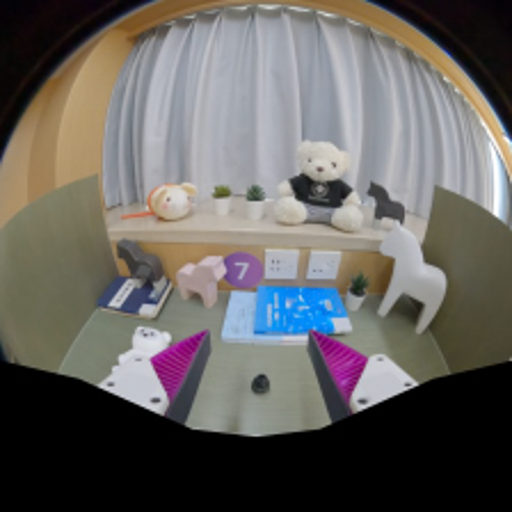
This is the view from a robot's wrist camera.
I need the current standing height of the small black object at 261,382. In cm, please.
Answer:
~5.7 cm
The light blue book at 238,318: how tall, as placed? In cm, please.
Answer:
~1.8 cm
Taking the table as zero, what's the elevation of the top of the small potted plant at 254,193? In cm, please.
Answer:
~28.7 cm
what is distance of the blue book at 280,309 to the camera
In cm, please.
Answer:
~49.1 cm
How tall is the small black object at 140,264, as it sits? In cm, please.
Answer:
~17.6 cm
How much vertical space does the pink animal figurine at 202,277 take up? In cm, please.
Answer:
~14.7 cm
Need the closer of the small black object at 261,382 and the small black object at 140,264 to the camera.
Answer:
the small black object at 261,382
